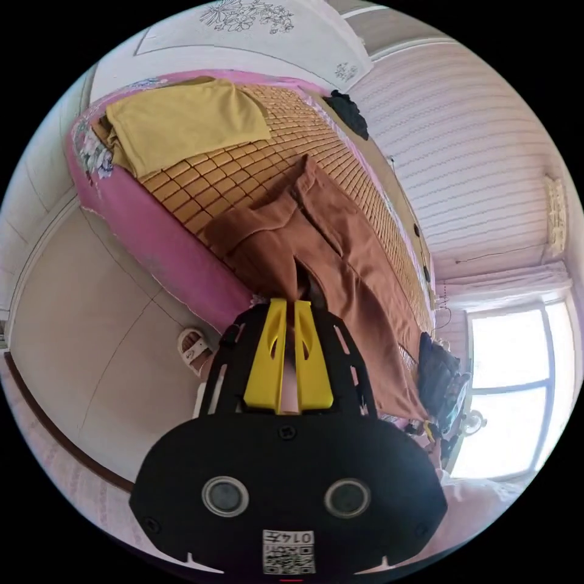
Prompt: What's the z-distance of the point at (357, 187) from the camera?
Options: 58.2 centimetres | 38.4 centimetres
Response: 58.2 centimetres

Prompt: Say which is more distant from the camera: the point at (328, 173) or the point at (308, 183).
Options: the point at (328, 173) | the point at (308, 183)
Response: the point at (328, 173)

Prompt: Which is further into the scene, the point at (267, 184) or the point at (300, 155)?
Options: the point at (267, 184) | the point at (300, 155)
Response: the point at (300, 155)

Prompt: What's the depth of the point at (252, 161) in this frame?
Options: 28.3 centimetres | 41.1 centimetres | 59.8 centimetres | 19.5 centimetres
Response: 28.3 centimetres

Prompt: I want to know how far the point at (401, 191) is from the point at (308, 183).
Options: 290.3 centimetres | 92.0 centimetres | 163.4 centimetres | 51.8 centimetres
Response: 163.4 centimetres

